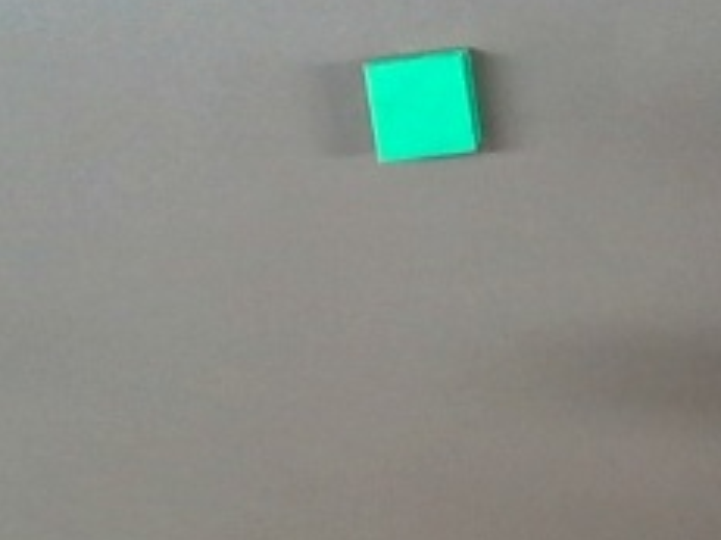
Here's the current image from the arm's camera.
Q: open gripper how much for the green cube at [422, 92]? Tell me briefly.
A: 1.4 inches or so.
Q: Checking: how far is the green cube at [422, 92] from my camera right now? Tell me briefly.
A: Close to 16.3 inches.
